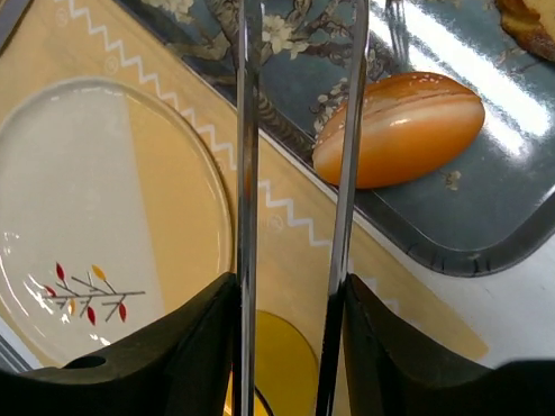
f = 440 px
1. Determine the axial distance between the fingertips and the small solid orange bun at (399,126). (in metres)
0.076 m
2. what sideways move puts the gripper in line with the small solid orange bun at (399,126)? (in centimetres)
right by 4.5 cm
